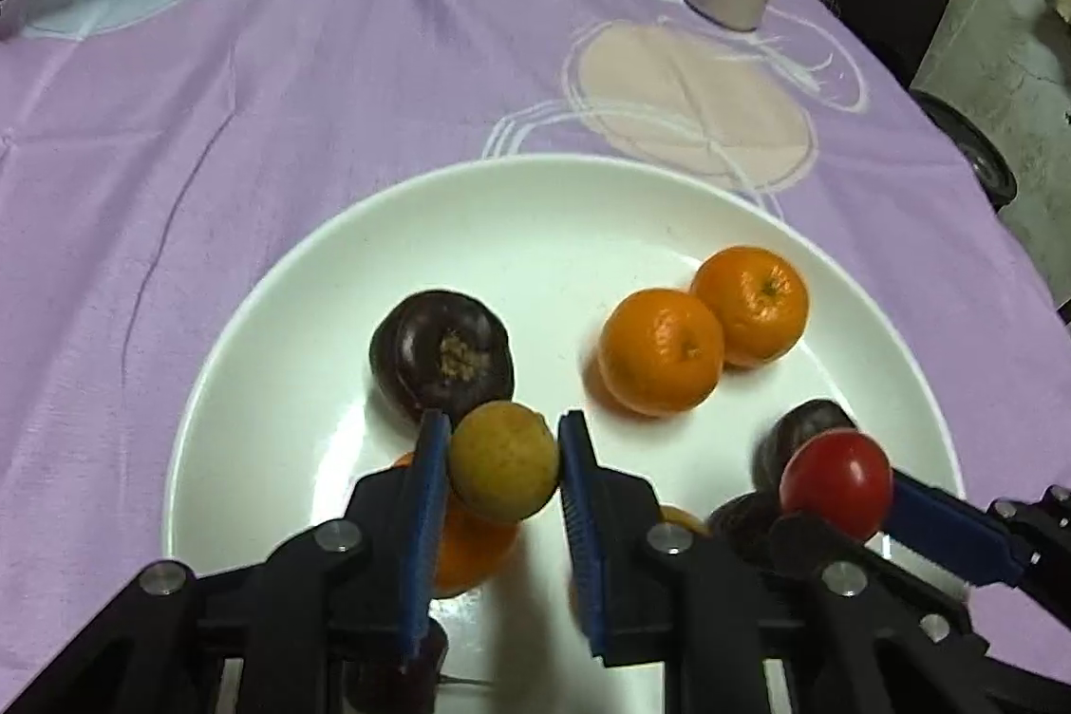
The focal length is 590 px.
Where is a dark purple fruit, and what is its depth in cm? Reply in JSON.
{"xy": [440, 349], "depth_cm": 15.7}
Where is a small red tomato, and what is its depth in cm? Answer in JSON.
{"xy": [835, 479], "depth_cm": 11.3}
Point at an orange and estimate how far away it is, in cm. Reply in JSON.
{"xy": [756, 294], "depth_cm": 18.5}
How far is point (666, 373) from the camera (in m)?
0.166
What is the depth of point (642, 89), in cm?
31.4
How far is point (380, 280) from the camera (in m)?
0.186
